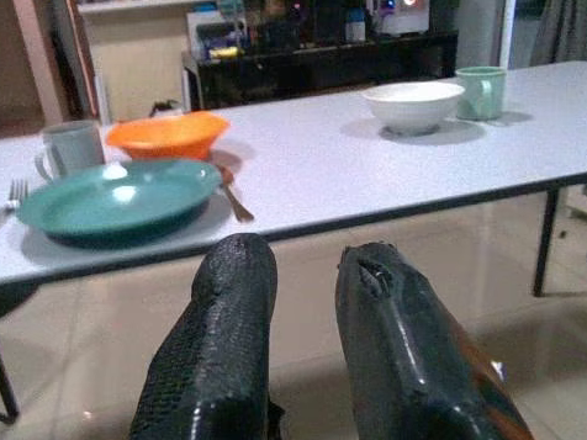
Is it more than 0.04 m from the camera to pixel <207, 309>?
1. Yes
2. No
1
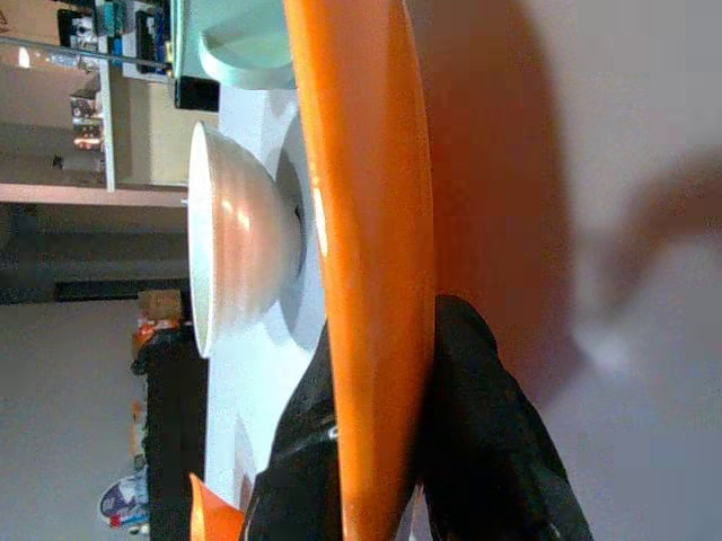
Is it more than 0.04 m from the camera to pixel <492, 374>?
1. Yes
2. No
1
